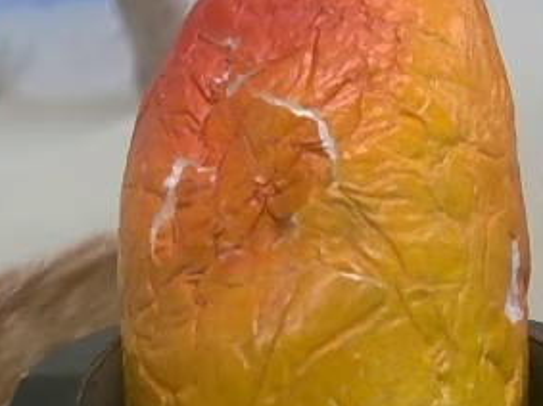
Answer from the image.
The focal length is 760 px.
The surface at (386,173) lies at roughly 7.9 cm from the camera.
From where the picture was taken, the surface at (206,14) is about 9.4 cm away.
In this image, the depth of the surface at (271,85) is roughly 8.5 cm.
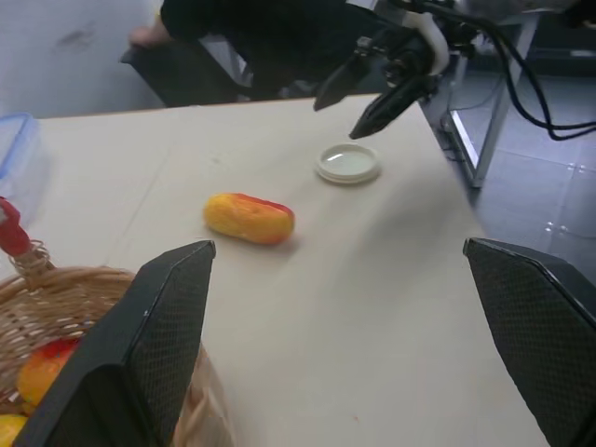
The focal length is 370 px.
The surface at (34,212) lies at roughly 48.7 cm from the camera.
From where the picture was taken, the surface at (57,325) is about 27.2 cm away.
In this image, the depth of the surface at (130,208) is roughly 47.9 cm.
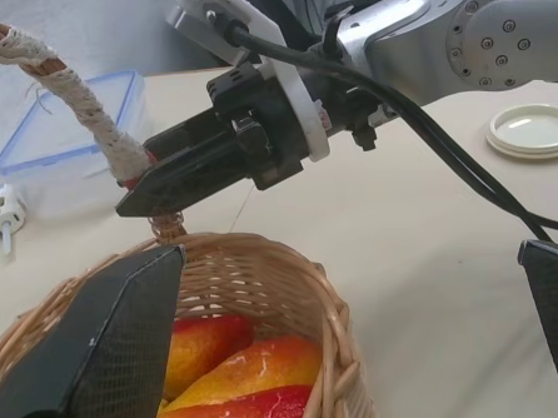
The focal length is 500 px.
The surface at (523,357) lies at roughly 28.4 cm from the camera.
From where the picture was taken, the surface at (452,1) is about 22.3 cm away.
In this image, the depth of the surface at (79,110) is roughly 21.2 cm.
